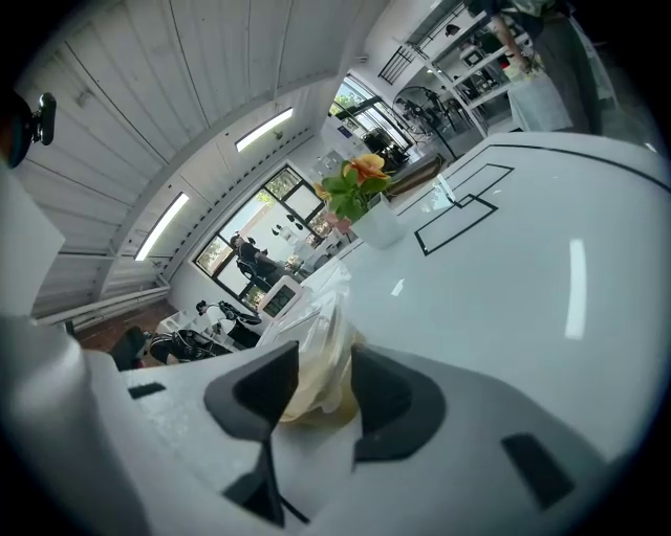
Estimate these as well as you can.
Question: Find the depth of pixel x=243, y=299. In metres, please. Just the number.
Answer: 3.76

Question: Find the depth of pixel x=239, y=182. In metres, please. Just the number.
Answer: 3.23

Question: From the camera, how far is pixel x=424, y=275? In metres, please. Just the number.
Answer: 0.15

Question: How far is pixel x=394, y=260 to pixel x=239, y=182? In metres, please. Just the number.
Answer: 4.27

